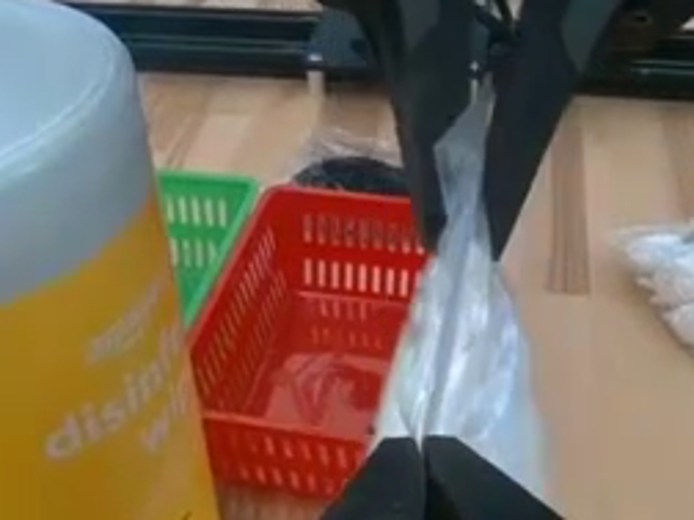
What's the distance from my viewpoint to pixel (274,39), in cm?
69.0 cm.

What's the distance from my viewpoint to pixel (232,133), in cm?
61.0 cm.

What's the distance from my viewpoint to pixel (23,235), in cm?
17.9 cm.

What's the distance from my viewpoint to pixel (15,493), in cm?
21.2 cm.

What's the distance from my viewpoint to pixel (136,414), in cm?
22.7 cm.

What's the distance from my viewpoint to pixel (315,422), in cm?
40.1 cm.

